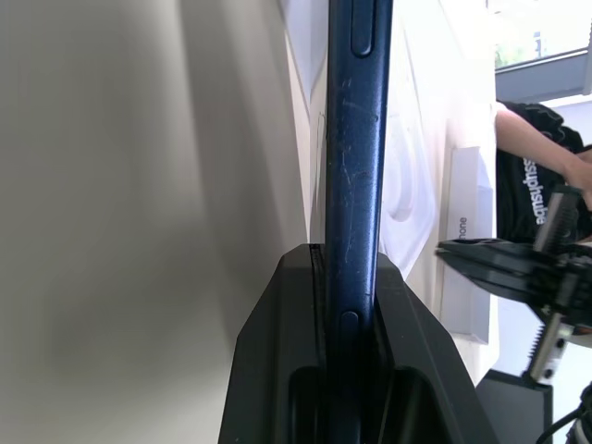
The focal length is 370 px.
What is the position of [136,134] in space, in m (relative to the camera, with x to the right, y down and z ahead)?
(-0.043, -0.024, 0.097)

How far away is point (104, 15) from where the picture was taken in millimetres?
91

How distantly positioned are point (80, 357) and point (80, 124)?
55 mm

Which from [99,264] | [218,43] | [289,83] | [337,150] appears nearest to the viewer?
[337,150]

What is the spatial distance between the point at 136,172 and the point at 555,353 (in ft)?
0.748

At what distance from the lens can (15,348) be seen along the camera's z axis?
75 millimetres

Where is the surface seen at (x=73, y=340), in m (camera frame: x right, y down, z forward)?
(-0.051, 0.027, 0.083)

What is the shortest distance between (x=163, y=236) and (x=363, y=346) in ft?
0.209

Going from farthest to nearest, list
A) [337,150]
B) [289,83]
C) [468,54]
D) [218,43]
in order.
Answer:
[468,54] > [289,83] > [218,43] > [337,150]

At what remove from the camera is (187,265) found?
107mm

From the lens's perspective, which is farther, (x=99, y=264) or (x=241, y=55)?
(x=241, y=55)

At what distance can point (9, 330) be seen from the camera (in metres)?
0.074

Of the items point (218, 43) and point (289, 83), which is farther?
point (289, 83)

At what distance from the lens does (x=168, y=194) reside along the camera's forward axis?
4.07 inches

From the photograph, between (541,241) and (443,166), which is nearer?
(541,241)

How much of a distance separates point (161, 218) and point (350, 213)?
60mm

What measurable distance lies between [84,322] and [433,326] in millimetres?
77

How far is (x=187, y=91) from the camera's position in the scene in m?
0.111

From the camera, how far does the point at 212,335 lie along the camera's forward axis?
112 mm

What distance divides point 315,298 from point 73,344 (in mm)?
58

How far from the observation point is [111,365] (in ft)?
0.289

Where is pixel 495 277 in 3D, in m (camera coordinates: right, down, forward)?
(0.114, 0.031, 0.208)

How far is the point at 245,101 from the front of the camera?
0.431 feet
